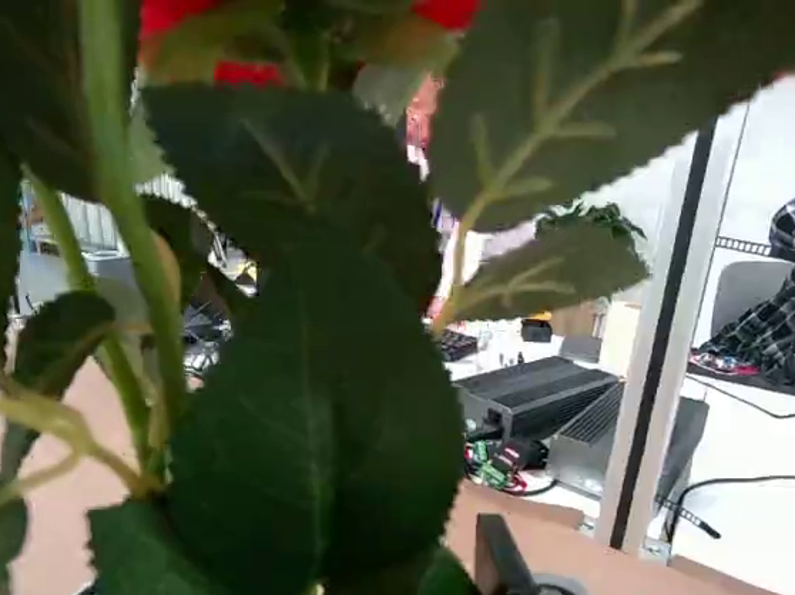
[request] In the image from the wrist camera, what shift lines the gripper up on the stem at pixel [118, 198], in centimetres? Just the number. Use signs: + is right and down.
[reply] (-2.7, -8.1)
[request] Depth to the stem at pixel [118, 198], please. Give it in centimetres. Just the number.
[reply] 7.7
